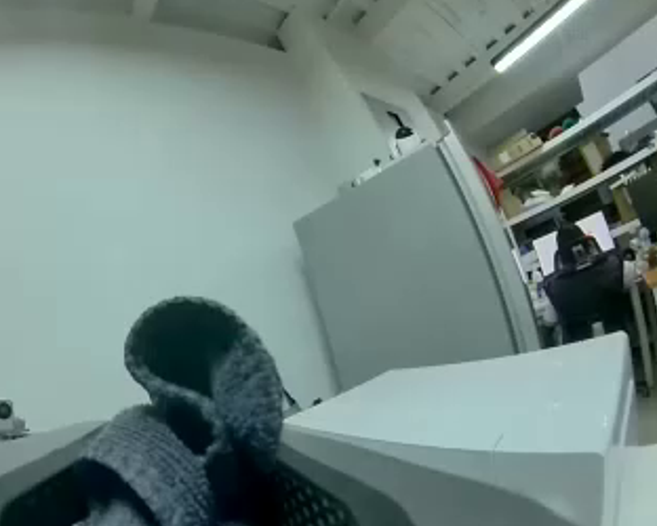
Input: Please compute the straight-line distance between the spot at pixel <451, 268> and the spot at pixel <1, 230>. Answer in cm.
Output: 110.8
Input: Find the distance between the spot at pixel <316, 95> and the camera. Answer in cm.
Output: 166.4
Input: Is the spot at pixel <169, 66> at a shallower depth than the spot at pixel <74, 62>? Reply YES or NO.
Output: NO
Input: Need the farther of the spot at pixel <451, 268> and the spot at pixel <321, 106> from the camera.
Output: spot at pixel <321, 106>
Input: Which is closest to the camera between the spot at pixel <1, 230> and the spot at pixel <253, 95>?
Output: spot at pixel <1, 230>
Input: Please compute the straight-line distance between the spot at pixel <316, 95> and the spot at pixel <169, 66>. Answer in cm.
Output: 81.1
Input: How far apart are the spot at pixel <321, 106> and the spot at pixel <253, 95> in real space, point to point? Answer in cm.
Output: 42.1
